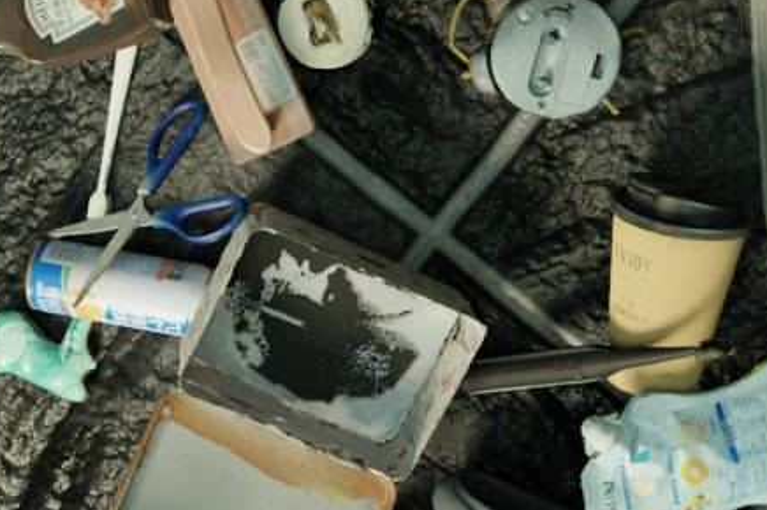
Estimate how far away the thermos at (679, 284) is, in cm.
104.9
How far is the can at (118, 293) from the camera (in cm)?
116.0
